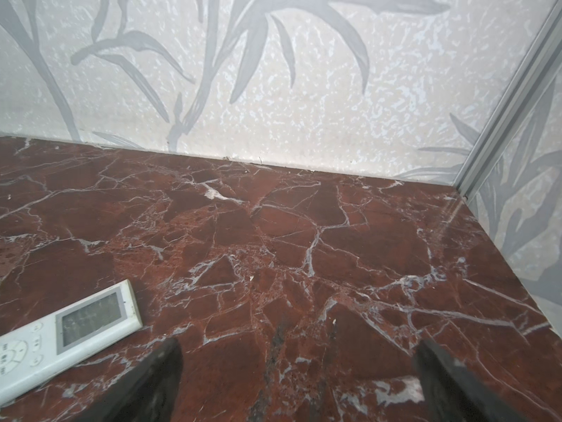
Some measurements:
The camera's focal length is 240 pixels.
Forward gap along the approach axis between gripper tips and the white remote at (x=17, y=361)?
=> about 5.8 cm
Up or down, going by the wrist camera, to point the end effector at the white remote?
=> down
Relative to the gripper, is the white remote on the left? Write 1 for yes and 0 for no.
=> 1
